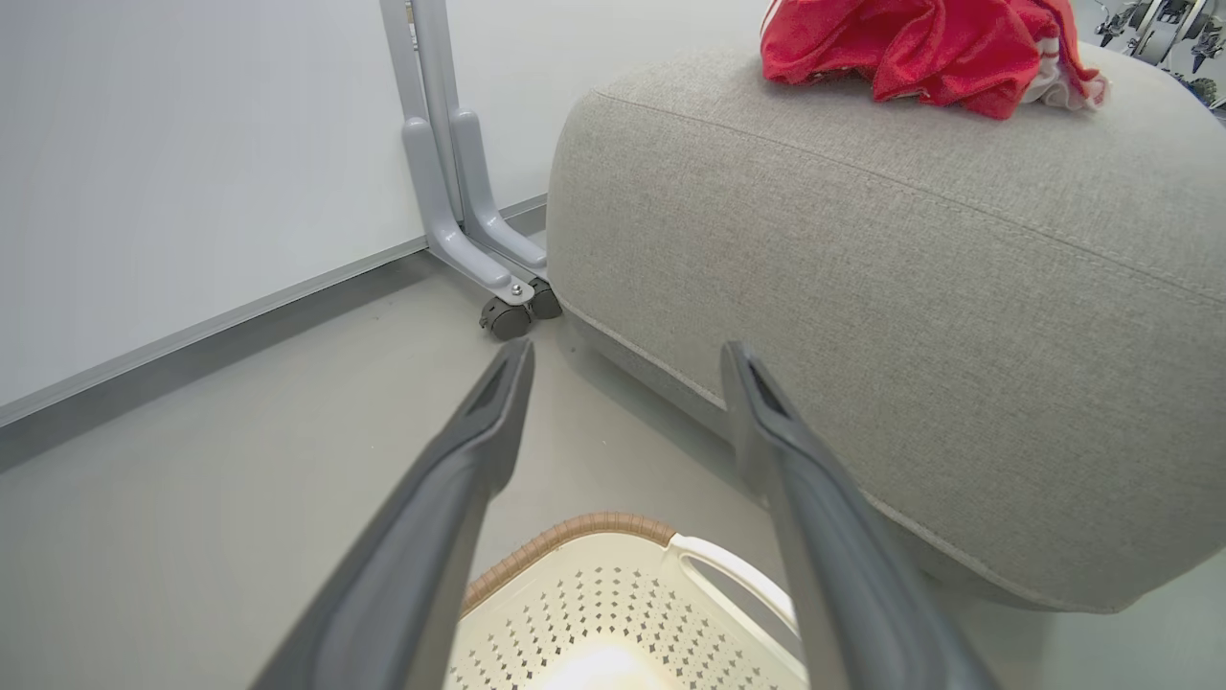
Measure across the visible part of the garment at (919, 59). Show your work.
Physical size ≈ 19.6 cm
Edge pixels: (762, 59), (1078, 59)
Size in pixels = 1078 - 762 = 316 px
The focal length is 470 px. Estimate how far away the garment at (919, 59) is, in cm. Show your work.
Depth = focal length * physical size / size in pixels = 470 * 19.6 / 316 = 29.2 cm
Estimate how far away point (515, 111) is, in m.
0.678
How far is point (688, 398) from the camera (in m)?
0.438
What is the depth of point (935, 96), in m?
0.298
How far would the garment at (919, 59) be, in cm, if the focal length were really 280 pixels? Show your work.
Depth = focal length * physical size / size in pixels = 280 * 19.6 / 316 = 17.4 cm
